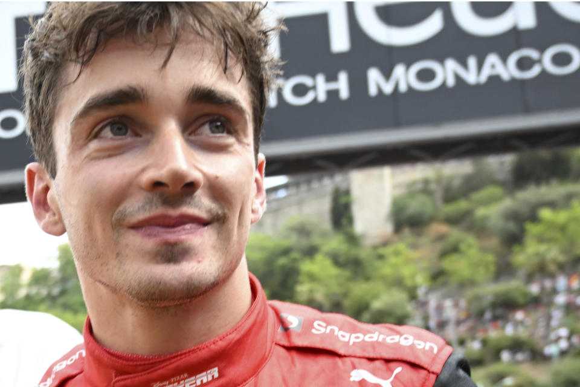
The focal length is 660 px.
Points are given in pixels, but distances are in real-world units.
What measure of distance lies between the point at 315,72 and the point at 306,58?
0.39ft

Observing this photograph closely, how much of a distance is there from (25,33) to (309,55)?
193 centimetres

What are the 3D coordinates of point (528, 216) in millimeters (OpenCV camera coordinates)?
(9425, 896, 26250)

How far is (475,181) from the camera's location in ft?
102

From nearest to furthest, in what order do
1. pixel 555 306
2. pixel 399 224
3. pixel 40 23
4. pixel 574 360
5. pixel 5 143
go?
pixel 40 23
pixel 5 143
pixel 574 360
pixel 555 306
pixel 399 224

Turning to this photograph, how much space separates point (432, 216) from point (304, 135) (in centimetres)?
2529

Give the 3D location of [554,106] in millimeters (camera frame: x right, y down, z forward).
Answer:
(1961, -643, 4926)

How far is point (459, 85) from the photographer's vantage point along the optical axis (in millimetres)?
4898

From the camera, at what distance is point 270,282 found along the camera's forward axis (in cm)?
2114

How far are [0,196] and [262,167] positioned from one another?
403 cm

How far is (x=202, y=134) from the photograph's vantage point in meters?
1.34

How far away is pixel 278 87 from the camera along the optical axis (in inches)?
71.9

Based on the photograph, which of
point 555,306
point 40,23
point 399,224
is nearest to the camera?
point 40,23

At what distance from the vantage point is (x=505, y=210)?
87.7 feet

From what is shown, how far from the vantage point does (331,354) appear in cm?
148

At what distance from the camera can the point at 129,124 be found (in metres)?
1.31

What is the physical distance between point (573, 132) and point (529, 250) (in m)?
19.4

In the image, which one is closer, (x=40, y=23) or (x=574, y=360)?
(x=40, y=23)

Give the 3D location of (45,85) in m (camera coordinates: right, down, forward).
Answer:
(-0.54, -0.24, 1.48)

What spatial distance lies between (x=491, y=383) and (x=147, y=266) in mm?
18700

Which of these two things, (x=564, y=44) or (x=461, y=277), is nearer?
(x=564, y=44)

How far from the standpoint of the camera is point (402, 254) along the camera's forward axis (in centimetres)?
2334

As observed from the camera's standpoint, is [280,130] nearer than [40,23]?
No
